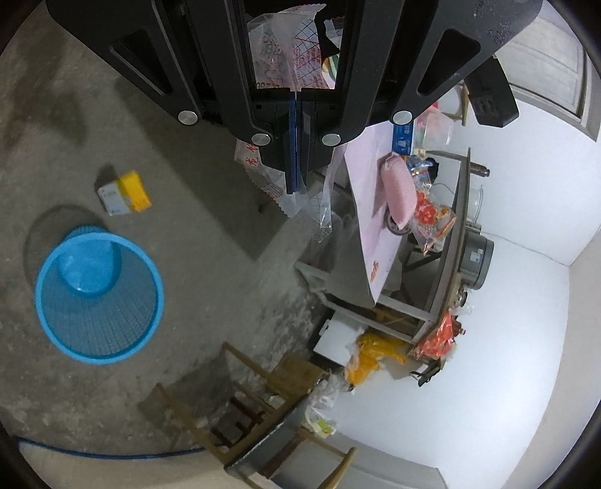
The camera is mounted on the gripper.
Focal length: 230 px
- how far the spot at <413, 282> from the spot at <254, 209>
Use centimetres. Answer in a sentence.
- The vector from the spot at <413, 282> to the spot at <254, 209> has a length of 156 cm.
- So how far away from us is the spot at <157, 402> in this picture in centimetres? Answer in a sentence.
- From the viewpoint of this photo, the spot at <157, 402> is 61 cm away.
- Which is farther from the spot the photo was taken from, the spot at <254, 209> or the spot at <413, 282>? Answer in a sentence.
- Of the spot at <254, 209> and the spot at <413, 282>, the one with the larger depth is the spot at <413, 282>.
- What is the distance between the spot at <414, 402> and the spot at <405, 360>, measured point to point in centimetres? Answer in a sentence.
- The segment joining the spot at <414, 402> and the spot at <405, 360> has a length of 53 cm.
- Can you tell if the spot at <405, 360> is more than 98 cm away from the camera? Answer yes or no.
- yes
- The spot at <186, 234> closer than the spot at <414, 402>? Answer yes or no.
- yes
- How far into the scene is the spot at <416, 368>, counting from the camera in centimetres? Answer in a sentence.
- From the lens, the spot at <416, 368> is about 153 cm away.
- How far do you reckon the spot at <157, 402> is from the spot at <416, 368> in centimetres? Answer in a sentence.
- A string stretched from the spot at <157, 402> to the spot at <416, 368> would measure 187 cm.
